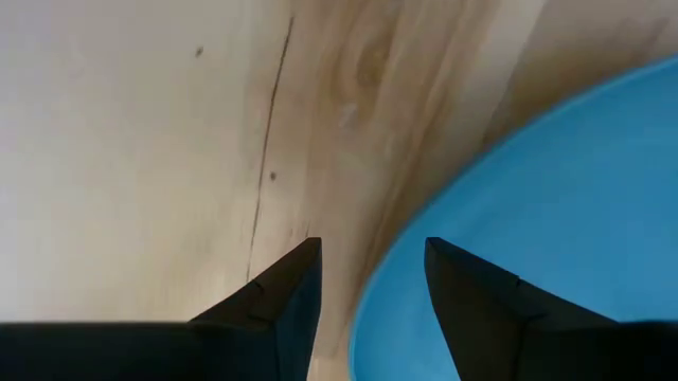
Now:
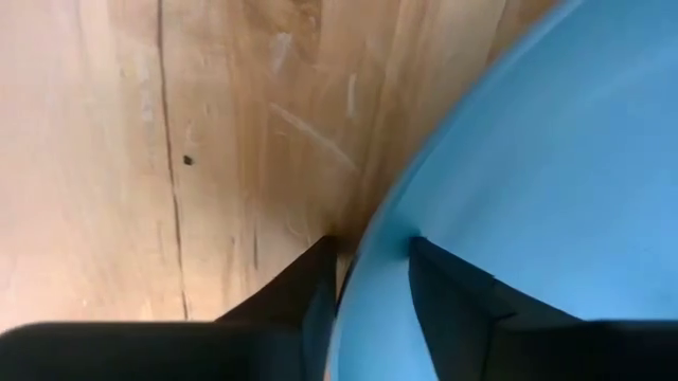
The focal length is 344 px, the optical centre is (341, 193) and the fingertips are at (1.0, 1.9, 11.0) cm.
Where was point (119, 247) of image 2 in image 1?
[213, 228]
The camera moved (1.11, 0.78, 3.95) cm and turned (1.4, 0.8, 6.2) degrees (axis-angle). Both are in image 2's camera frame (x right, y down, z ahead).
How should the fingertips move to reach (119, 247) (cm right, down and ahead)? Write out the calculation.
Same point in image 1: (213, 228)
Lens distortion: small
With the camera's turn undone = (213, 228) rotated by (-1.4, -0.8, -6.2) degrees = (212, 251)
Parallax in x = 212 - 119 = 93 px
Pixels from centre = 212 - 341 = -129 px
Depth = (focal length · move right - pixels from centre · move ahead) / parallax = (344 · 1.11 - (-129) · 3.95) / 93 = (381.84 - (-509.55)) / 93 = 891.39 / 93 = 9.6 cm
Right of the camera = (x - centre x) · depth / focal length = (119 - 341) · 9.6 / 344 = -6.2 cm
Down from the camera = (y - centre y) · depth / focal length = (247 - 193) · 9.6 / 344 = 1.5 cm
Offset = (right, down, depth) - fingertips = (-6.2, 1.5, 9.6) - (1.0, 1.9, 11.0) = (-7.2, -0.4, -1.4) cm
Would the fingertips close on that exact spot? no
